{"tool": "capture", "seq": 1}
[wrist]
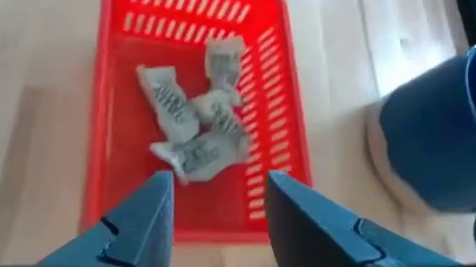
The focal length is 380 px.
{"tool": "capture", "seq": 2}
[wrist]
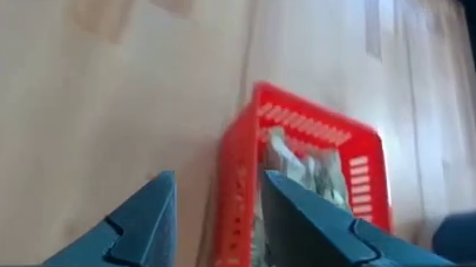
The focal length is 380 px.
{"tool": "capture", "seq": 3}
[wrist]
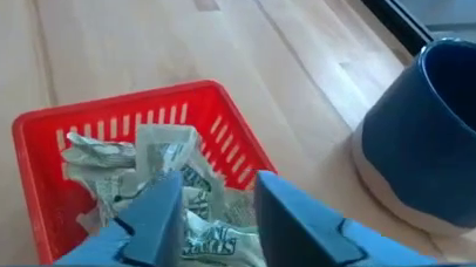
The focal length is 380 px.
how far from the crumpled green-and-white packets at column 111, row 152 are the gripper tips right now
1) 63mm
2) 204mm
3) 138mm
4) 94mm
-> 4)
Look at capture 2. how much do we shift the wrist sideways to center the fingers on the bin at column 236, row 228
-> Right by 14mm
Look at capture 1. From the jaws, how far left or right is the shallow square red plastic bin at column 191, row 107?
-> Left by 11mm
